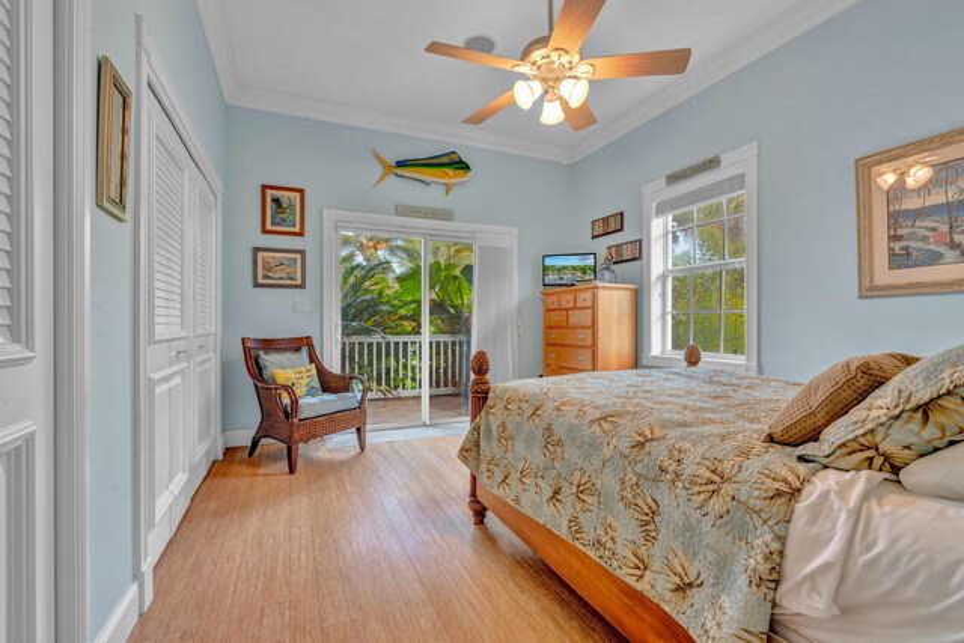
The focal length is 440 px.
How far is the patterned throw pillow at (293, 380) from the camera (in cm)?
328.4
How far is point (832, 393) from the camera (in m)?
1.044
